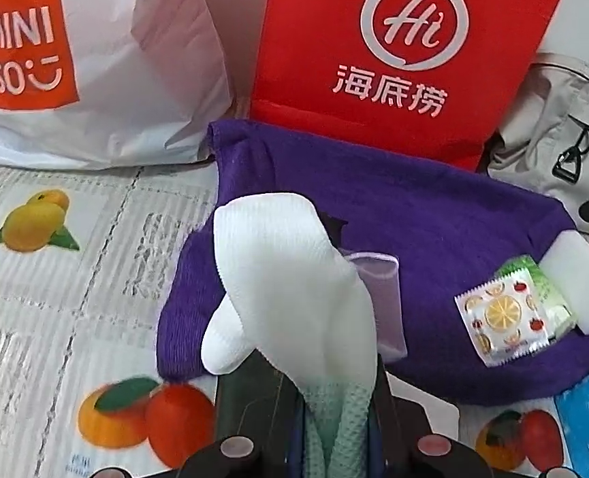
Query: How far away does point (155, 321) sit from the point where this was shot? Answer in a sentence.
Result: The estimated depth of point (155, 321) from the camera is 25.0 cm.
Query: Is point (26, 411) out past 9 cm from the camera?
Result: yes
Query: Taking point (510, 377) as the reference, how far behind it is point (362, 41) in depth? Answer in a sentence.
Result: Measured from the camera, point (362, 41) sits behind point (510, 377) by 6.8 cm.
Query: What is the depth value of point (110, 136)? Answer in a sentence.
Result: Relative to the camera, point (110, 136) sits at a depth of 28.5 cm.
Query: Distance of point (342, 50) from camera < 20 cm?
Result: no
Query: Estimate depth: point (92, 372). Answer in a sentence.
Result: In this image, the depth of point (92, 372) is roughly 21.9 cm.
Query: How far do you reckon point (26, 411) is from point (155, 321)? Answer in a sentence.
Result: Measured point to point, point (26, 411) and point (155, 321) are 10.2 cm apart.
